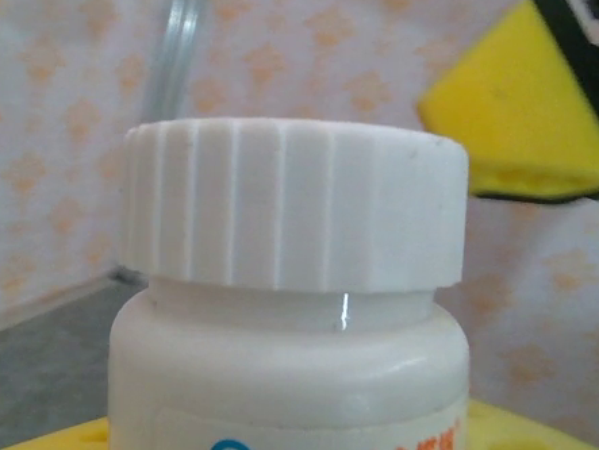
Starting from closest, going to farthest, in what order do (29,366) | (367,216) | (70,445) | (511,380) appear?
(367,216) → (70,445) → (29,366) → (511,380)

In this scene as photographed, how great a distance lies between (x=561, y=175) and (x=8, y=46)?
20.52 inches

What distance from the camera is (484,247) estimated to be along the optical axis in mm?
630

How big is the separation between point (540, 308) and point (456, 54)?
304 millimetres

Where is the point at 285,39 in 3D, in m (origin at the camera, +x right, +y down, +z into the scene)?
(-0.018, -0.234, 0.668)

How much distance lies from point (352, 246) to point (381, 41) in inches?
24.78

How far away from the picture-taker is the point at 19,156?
552 millimetres

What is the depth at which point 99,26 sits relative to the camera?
590 millimetres

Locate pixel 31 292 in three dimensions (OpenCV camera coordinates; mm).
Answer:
(-333, 84, 641)

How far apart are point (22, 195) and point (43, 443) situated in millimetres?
577

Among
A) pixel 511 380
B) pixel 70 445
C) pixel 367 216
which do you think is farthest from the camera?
pixel 511 380

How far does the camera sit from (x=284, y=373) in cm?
4.9

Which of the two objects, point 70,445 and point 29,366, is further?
point 29,366

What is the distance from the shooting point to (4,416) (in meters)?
0.445

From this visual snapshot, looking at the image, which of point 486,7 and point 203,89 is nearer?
point 486,7

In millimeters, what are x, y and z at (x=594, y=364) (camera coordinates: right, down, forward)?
(329, 156, 612)

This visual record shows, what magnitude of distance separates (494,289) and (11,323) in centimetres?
55.6

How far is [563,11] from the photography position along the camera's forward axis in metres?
0.155

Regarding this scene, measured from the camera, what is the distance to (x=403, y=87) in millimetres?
632

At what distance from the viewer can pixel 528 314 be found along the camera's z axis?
626 mm

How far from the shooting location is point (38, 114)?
0.555m

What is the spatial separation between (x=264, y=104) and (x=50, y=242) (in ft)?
1.058

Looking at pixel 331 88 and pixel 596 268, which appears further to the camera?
pixel 331 88
